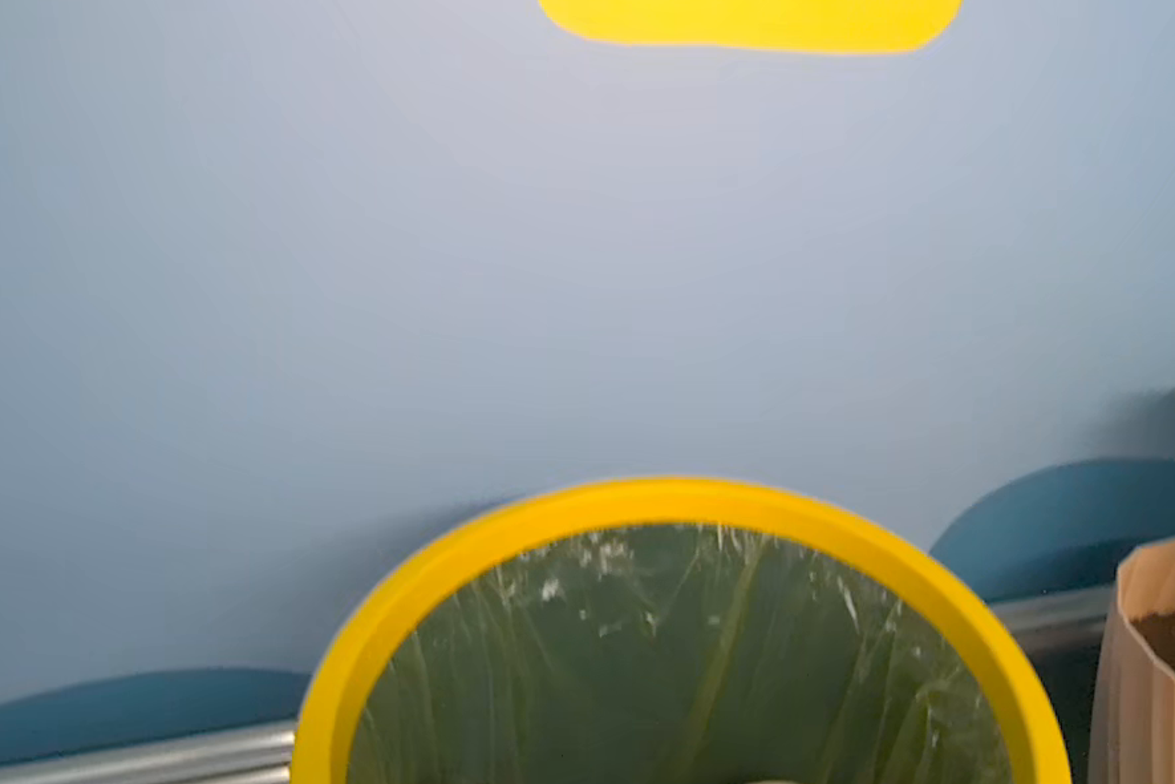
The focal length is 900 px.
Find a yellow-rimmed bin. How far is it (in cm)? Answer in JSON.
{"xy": [624, 651], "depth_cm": 43.8}
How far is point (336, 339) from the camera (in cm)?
49.4
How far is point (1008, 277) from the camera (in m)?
0.615
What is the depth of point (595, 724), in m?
0.440
